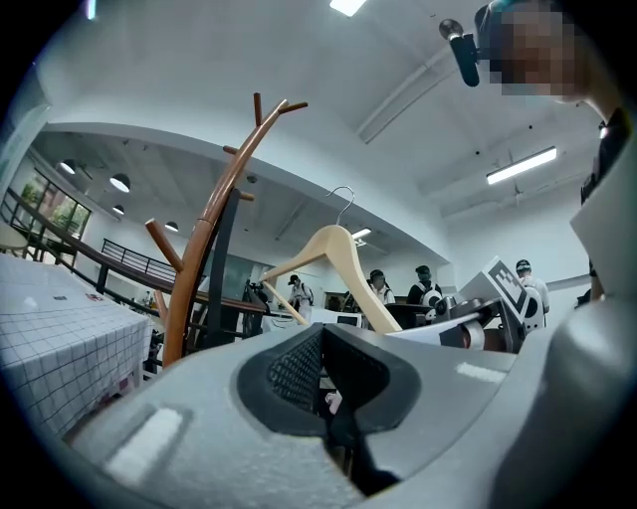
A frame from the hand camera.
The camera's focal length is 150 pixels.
Measure how far the spot at pixel (349, 272) and the metal hook at (344, 199) are from each other.
a. 310.3 inches
b. 58.6 inches
c. 178.0 inches
d. 102.1 inches
b

What's the depth to the metal hook at (344, 199)?
a. 59.8 inches
b. 40.2 inches
c. 88.9 inches
d. 132.1 inches
a

What's nearer the camera in this picture, the spot at pixel (196, 192) or the spot at pixel (446, 339)?
a. the spot at pixel (446, 339)
b. the spot at pixel (196, 192)
a

Depth to the spot at pixel (397, 140), please.
a. 72.6 inches
b. 35.6 inches
c. 17.5 inches
a

Compare the spot at pixel (349, 272) with the spot at pixel (212, 291): which one is closer to the camera?
a. the spot at pixel (349, 272)
b. the spot at pixel (212, 291)
a

